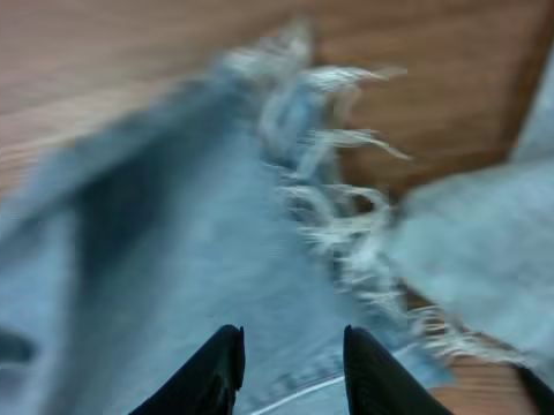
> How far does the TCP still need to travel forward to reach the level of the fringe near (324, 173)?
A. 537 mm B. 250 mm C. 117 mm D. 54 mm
D
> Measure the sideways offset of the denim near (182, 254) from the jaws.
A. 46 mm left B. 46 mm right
A
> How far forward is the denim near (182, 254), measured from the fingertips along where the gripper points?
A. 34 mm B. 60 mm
B
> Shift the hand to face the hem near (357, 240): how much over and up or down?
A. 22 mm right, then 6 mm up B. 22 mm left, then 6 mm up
A
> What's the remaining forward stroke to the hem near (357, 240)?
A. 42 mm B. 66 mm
A
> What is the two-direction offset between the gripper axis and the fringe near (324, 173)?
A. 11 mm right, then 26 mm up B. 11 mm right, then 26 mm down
A
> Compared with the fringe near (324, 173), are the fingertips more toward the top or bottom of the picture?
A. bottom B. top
A
